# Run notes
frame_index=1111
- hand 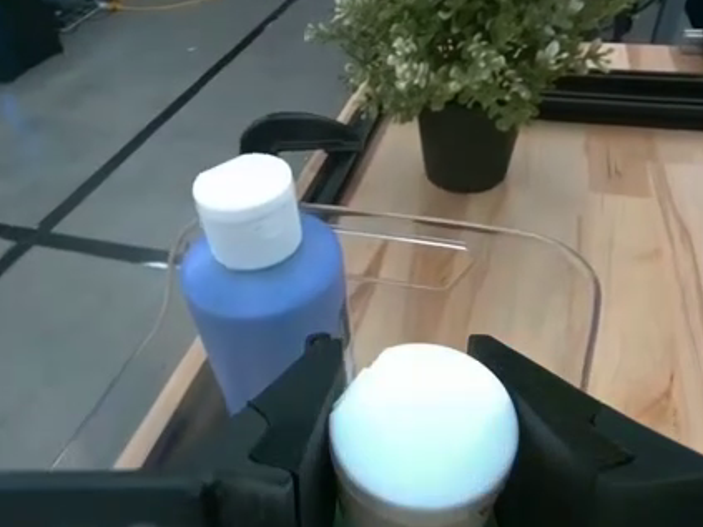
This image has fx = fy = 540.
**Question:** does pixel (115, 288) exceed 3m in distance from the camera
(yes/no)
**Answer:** No

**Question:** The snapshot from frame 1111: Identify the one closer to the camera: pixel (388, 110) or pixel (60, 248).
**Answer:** Pretty sure it's pixel (388, 110).

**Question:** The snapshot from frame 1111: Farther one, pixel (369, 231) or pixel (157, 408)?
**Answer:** Pixel (369, 231) is further.

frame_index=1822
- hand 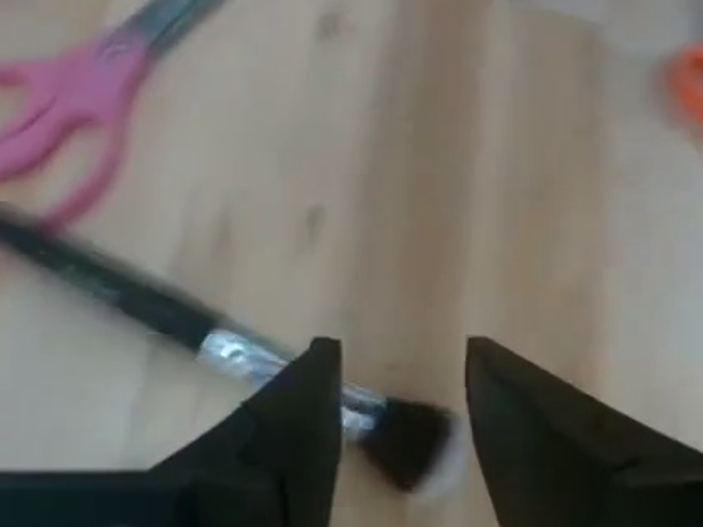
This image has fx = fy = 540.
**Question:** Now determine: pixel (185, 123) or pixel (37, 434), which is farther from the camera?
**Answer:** That would be pixel (185, 123).

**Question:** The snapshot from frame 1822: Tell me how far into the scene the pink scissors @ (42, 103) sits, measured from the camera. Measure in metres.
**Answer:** Estimated at 0.17m.

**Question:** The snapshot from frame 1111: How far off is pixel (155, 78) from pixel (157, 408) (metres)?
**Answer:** Estimated: 2.74m.

